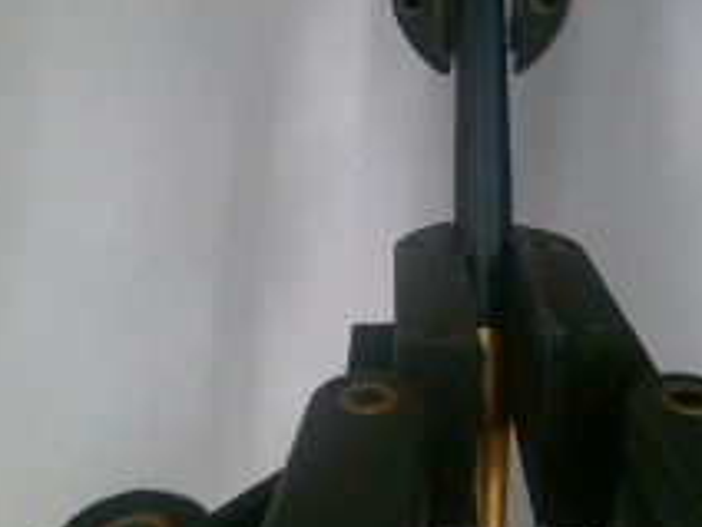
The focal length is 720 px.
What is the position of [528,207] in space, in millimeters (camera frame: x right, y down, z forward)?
(44, -14, 175)

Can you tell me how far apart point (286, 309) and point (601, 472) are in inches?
4.04

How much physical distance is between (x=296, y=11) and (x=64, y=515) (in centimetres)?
12.8

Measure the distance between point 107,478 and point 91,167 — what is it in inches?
2.77

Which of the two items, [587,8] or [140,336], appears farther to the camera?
[587,8]

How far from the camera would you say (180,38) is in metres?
0.180

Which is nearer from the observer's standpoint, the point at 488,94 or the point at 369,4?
the point at 488,94

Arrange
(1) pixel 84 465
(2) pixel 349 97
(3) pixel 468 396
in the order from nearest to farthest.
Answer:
1. (3) pixel 468 396
2. (1) pixel 84 465
3. (2) pixel 349 97

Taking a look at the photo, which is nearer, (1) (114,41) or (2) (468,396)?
(2) (468,396)

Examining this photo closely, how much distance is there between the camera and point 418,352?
0.230ft

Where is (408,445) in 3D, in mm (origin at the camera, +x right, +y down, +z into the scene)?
(5, 15, 60)

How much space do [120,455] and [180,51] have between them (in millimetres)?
96

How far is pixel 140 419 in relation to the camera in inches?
6.32

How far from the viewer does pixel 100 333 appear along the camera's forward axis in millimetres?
164

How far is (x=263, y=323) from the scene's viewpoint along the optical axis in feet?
0.545

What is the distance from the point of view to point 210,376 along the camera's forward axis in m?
0.163

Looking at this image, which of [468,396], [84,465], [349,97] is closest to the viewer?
[468,396]

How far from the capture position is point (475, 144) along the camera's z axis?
3.63 inches

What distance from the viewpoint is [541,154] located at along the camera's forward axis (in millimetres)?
178

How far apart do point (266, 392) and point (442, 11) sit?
0.306ft

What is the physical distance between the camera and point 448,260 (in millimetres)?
84

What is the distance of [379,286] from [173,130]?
61mm

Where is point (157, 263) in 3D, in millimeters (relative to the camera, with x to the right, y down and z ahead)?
(-44, 0, 168)
